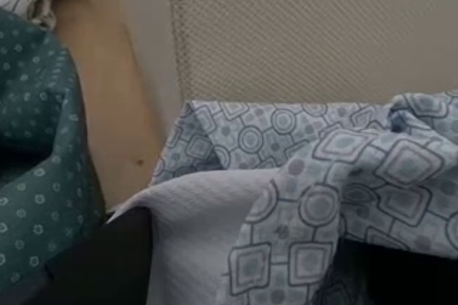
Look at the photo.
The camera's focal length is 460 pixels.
Question: Please say distance from gripper finger tip until the pale blue garment seen at (288, 272). Answer in m. Leave out the unit.
Answer: 0.035

